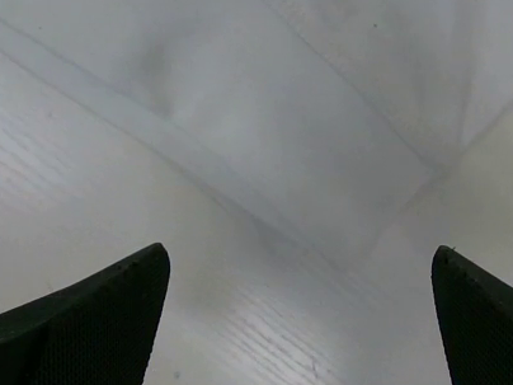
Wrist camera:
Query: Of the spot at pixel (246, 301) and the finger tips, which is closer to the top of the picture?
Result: the finger tips
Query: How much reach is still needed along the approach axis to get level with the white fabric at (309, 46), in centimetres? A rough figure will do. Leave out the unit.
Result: 10
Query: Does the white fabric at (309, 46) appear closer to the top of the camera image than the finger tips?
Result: yes
